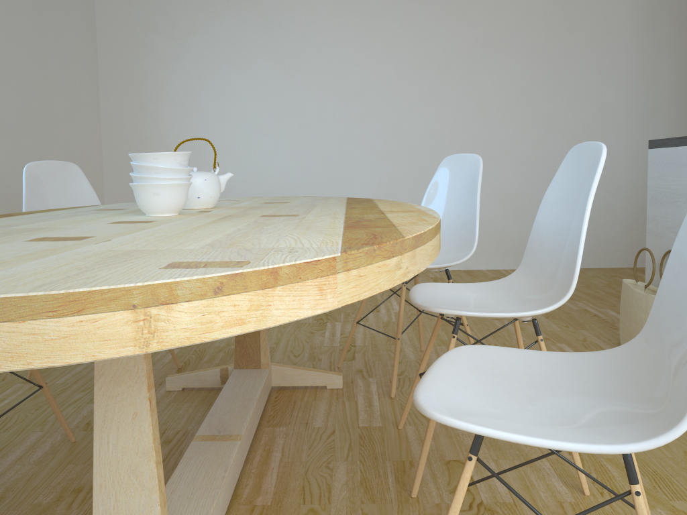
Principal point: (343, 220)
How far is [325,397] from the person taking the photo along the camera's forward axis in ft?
7.20

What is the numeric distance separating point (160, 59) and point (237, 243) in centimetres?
443

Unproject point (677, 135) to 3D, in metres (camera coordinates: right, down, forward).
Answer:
(2.73, -0.70, 4.86)

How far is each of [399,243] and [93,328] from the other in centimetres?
46

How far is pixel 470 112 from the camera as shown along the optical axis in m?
4.86

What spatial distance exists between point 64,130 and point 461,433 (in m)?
3.63

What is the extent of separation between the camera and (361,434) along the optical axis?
6.15ft

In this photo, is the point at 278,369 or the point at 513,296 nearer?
the point at 513,296

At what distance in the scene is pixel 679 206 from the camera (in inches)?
95.2

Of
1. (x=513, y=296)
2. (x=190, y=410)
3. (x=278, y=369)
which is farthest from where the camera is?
(x=278, y=369)

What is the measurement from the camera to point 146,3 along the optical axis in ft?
15.8

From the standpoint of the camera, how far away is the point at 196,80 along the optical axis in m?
4.87

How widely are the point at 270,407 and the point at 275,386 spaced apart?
21 cm

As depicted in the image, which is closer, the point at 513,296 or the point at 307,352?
the point at 513,296

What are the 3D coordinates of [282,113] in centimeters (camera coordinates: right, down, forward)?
(-50, -87, 488)

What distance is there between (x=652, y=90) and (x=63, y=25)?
4583 millimetres

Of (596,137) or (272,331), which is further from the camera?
(596,137)

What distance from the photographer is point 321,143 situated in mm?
4897

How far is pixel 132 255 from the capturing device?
742 mm

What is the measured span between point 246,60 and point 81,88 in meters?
1.29

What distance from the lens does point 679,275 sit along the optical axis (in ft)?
3.31

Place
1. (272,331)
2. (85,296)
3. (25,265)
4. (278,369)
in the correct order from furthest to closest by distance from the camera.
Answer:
(272,331)
(278,369)
(25,265)
(85,296)

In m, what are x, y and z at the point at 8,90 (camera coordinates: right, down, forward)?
(-2.02, -0.78, 3.57)
